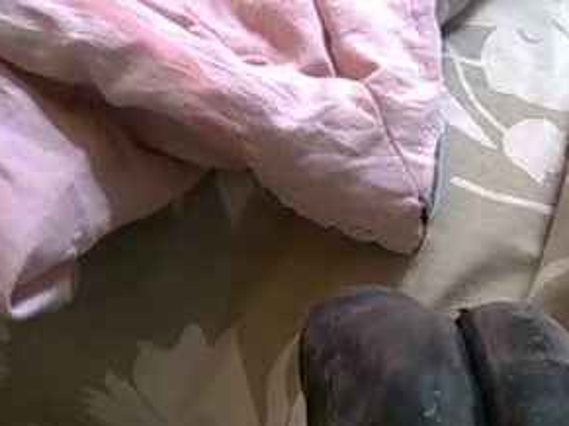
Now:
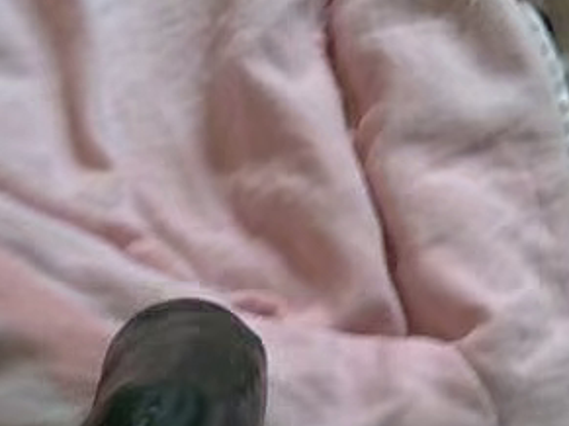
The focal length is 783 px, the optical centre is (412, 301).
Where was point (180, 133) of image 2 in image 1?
out of view
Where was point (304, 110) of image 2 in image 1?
out of view
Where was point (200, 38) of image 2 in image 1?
out of view
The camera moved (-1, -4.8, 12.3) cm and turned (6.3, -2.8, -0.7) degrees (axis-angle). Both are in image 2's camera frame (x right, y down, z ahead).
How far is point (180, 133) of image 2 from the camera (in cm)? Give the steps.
Same point in image 1: out of view, so can't triangulate
Depth ≈ 14.2 cm
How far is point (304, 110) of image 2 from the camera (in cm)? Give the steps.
Same point in image 1: out of view, so can't triangulate
Depth ≈ 14.6 cm
